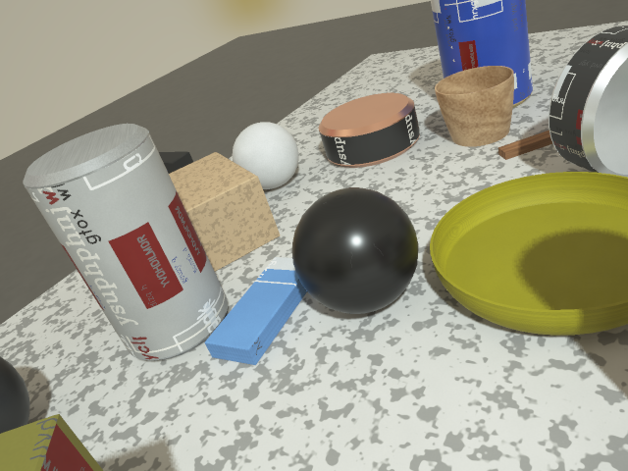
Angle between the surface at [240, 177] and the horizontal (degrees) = 1
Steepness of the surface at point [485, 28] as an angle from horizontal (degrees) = 90
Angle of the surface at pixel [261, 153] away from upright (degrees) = 26
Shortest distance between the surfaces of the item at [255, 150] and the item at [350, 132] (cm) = 2.3
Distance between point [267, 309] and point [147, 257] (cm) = 7.1
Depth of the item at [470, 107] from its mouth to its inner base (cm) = 4.0
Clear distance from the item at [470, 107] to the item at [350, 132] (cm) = 2.2
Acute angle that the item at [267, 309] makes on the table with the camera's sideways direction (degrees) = 63
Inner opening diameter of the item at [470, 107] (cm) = 5.7
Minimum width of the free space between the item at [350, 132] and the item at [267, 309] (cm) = 14.0
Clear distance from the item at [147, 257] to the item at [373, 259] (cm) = 5.4
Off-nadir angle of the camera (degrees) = 61
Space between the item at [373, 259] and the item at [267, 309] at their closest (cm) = 1.3
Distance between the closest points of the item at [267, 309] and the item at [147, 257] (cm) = 0.9
